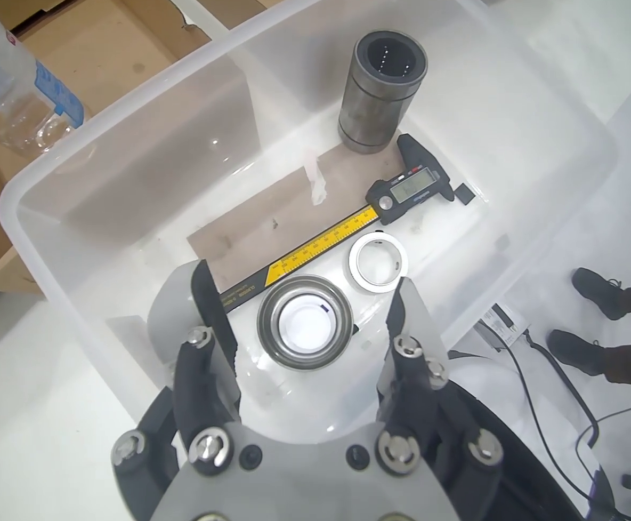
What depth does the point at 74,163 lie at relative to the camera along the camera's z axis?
0.390 feet

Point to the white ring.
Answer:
(378, 262)

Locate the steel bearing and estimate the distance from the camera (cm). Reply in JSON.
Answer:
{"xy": [306, 330], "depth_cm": 18.5}

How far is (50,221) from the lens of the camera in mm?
122

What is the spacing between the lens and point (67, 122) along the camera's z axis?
0.18 meters

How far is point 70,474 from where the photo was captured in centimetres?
16.3

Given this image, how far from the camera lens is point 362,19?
0.591 feet

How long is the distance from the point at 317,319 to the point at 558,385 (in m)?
1.24

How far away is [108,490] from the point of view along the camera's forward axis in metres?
0.16

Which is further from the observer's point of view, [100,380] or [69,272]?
[100,380]

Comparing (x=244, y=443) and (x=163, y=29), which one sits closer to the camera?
(x=244, y=443)

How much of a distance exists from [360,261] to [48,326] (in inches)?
10.37

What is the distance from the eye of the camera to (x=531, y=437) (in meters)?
0.55

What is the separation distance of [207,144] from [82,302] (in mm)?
123

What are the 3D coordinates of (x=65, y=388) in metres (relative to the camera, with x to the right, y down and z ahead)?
(-0.199, 0.101, 0.176)

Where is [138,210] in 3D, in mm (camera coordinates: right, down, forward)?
(-123, -35, 171)

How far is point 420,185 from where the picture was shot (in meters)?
0.22

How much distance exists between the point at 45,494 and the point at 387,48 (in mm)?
428

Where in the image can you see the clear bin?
(129, 117)

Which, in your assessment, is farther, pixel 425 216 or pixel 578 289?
pixel 578 289
